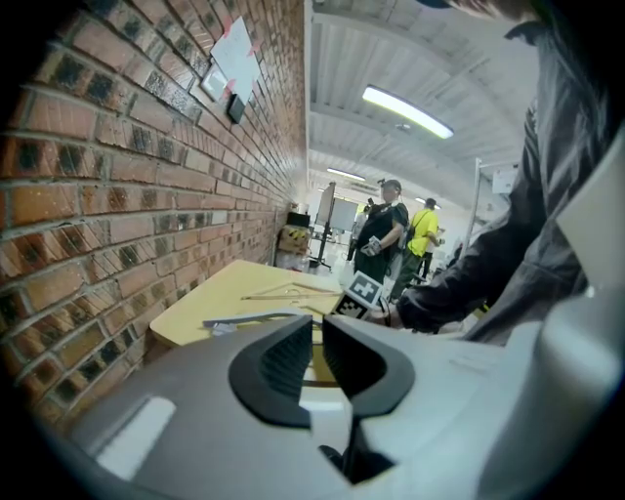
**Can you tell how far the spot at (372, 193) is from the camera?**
14.4 feet.

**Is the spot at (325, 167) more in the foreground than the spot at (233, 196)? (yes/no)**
No.

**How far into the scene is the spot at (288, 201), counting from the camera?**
7.5 feet.

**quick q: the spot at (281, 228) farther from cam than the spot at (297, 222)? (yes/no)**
No.

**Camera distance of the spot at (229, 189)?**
1.8 feet.

